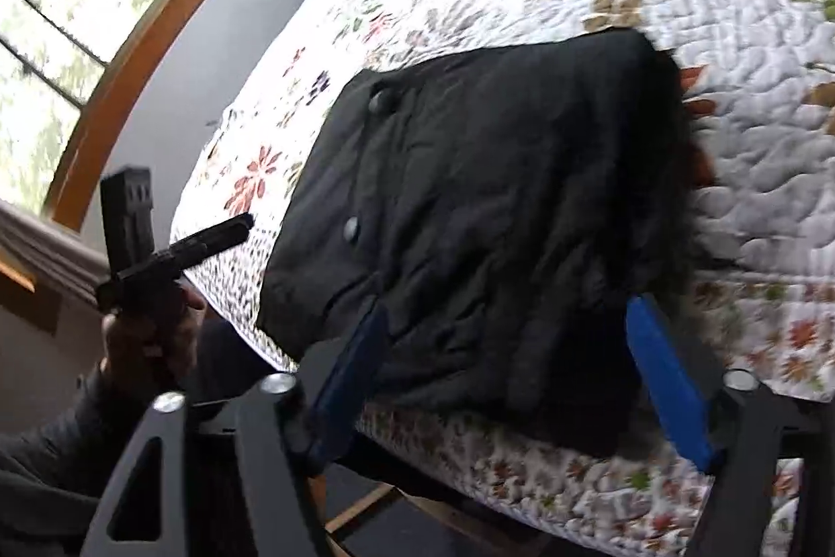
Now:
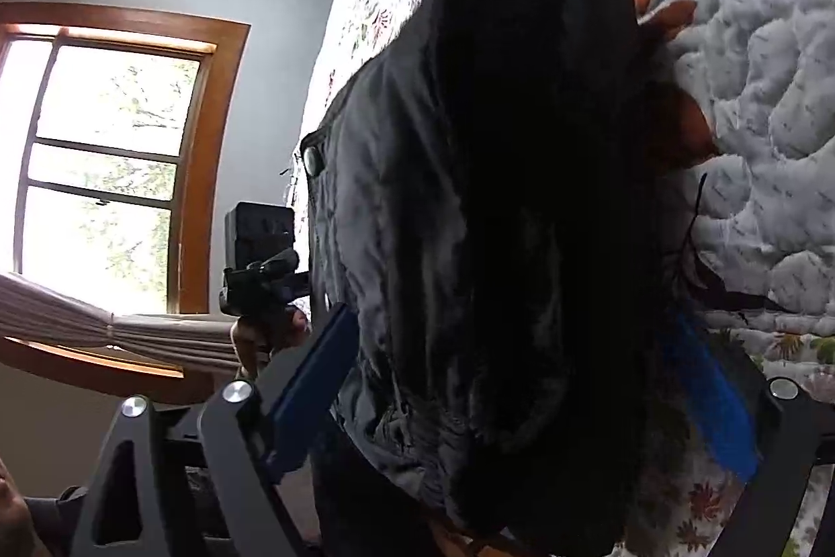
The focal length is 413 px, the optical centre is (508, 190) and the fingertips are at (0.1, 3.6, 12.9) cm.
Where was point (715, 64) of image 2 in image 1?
[723, 138]
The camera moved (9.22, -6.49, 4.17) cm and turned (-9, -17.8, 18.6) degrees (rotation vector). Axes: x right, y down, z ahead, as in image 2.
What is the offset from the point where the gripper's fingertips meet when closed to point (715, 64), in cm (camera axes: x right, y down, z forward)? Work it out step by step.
Match in image 1: (723, 138)
Lens distortion: too large to triangulate
Depth ≈ 11.3 cm
Right of the camera ≈ 6.5 cm
Down from the camera ≈ -3.9 cm
From the fingertips = (right, down, depth) - fingertips = (6.5, -3.9, 11.3) - (0.1, 3.6, 12.9) = (6.4, -7.5, -1.6) cm
Between the fingers? no
